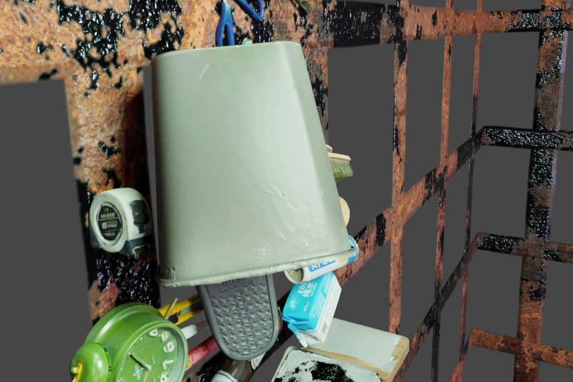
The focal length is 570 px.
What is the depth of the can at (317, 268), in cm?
96.2
